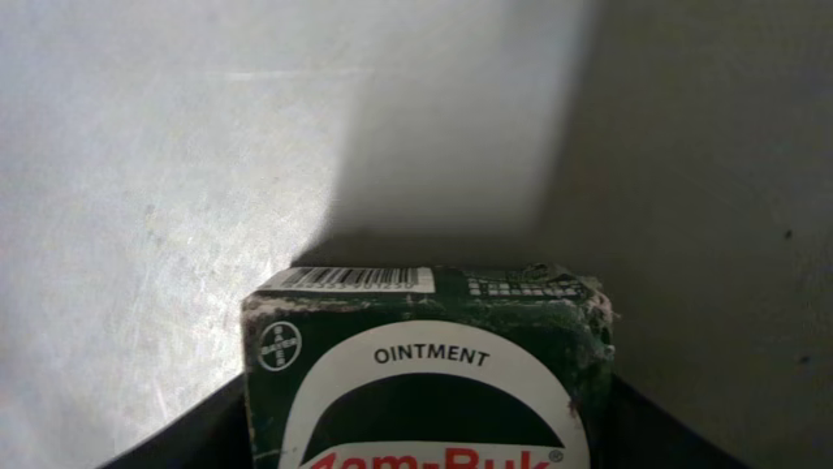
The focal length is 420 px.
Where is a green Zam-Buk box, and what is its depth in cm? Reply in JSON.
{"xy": [426, 369], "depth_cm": 6.5}
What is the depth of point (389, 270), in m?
0.086
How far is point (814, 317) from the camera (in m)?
0.090
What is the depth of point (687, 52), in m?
0.083
